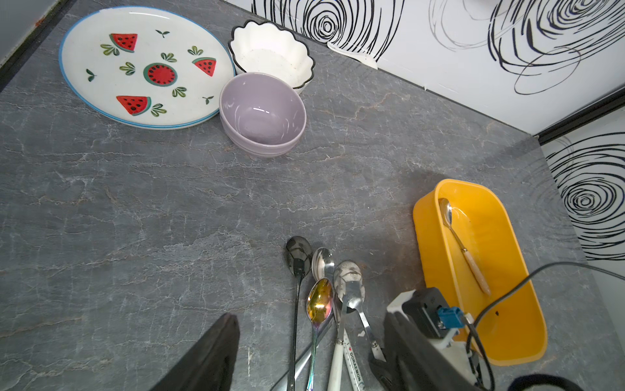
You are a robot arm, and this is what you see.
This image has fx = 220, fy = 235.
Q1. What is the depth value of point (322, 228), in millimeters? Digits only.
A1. 328

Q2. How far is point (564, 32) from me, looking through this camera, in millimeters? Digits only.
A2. 471

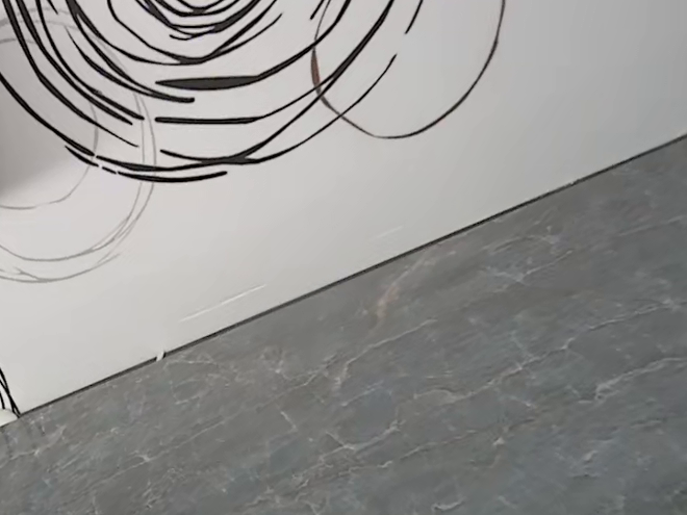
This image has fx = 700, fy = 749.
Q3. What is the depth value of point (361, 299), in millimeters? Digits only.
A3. 537

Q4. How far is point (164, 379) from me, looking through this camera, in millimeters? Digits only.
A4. 537

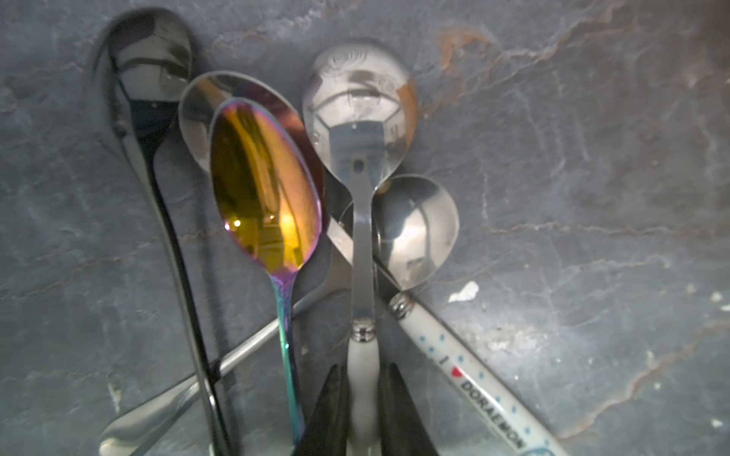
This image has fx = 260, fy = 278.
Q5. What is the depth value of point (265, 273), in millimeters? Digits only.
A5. 98

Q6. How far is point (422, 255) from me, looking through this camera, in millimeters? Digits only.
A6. 91

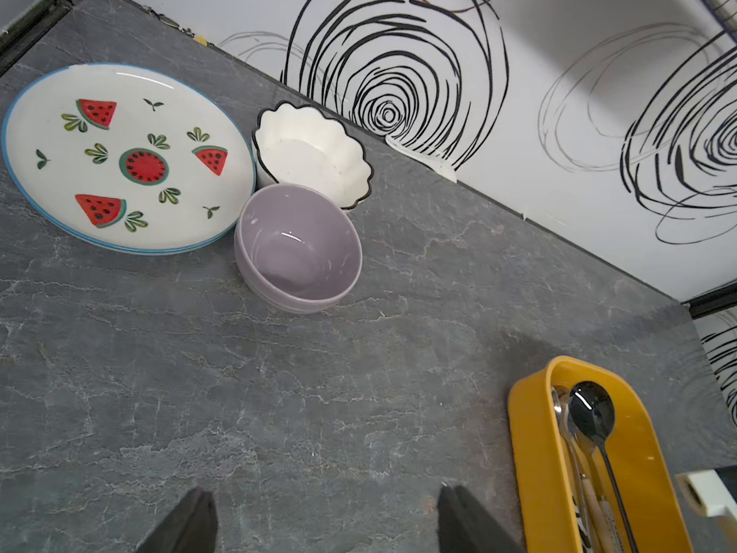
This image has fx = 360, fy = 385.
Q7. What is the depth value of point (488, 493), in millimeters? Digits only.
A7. 370

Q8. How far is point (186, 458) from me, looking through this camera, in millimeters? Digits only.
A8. 248

